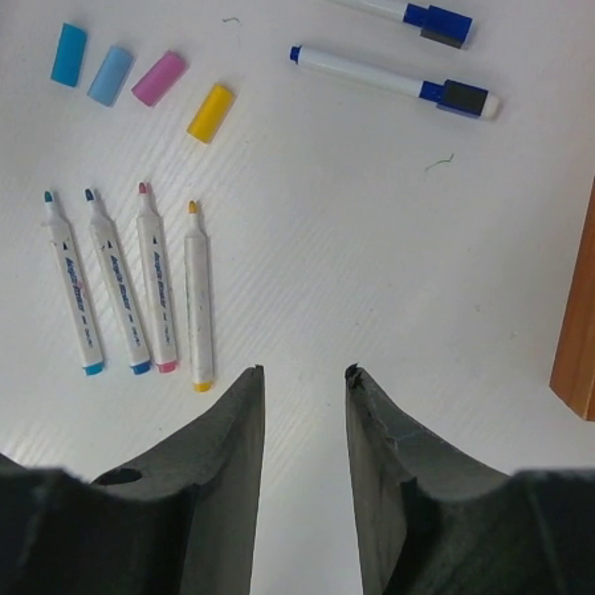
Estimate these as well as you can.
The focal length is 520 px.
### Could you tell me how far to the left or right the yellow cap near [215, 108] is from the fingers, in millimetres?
left by 49 millimetres

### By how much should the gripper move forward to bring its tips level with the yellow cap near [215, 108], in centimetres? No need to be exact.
about 18 centimetres

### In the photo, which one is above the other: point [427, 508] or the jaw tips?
the jaw tips

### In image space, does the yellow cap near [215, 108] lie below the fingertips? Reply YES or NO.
NO

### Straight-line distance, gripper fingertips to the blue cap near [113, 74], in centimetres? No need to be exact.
about 22 centimetres

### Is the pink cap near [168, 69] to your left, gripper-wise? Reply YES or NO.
YES

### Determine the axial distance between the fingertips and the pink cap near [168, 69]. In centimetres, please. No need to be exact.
about 20 centimetres

